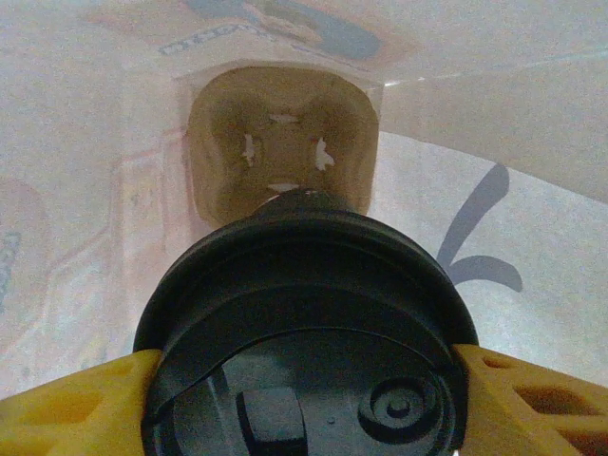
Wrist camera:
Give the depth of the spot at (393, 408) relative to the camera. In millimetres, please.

77 mm

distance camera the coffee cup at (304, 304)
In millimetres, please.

73 mm

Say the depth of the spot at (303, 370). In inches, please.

2.9 in

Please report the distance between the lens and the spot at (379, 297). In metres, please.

0.074 m

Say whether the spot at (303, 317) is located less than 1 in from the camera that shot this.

no

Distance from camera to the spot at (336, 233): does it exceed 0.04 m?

yes

